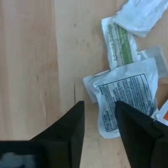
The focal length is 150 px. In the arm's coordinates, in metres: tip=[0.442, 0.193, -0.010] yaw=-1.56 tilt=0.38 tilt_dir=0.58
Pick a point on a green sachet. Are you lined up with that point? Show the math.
Green sachet: at (119, 44)
Going straight down, the gripper lands at: (104, 110)
Gap right in the picture ≈ 0.009 m
Gap up in the picture ≈ 0.045 m
Picture right, in the arm's axes = (cos(yaw), sin(yaw)) = (cos(-1.56), sin(-1.56)) = (0.011, -1.000)
Picture up, in the arm's axes = (-sin(yaw), cos(yaw)) = (1.000, 0.011)
Move = gap right × picture right + gap up × picture up = 0.009 × (0.011, -1.000) + 0.045 × (1.000, 0.011) = (0.045, -0.009) m
Goal = tip + move = (0.442, 0.193) + (0.045, -0.009) = (0.487, 0.184) m
Length of the move = √(0.045² + (-0.009)²) = 0.046 m
Lined up (within 0.02 m)? 0.046 ≥ 0.02, so no
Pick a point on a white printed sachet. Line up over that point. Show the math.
White printed sachet: at (128, 88)
Going straight down, the gripper lands at: (104, 110)
Gap right in the picture ≈ 0.016 m
Gap up in the picture ≈ 0.016 m
Picture right, in the arm's axes = (cos(yaw), sin(yaw)) = (cos(-1.56), sin(-1.56)) = (0.011, -1.000)
Picture up, in the arm's axes = (-sin(yaw), cos(yaw)) = (1.000, 0.011)
Move = gap right × picture right + gap up × picture up = 0.016 × (0.011, -1.000) + 0.016 × (1.000, 0.011) = (0.016, -0.016) m
Goal = tip + move = (0.442, 0.193) + (0.016, -0.016) = (0.458, 0.177) m
Length of the move = √(0.016² + (-0.016)²) = 0.023 m
Lined up to begin with (within 0.02 m)? 0.023 ≥ 0.02, so no
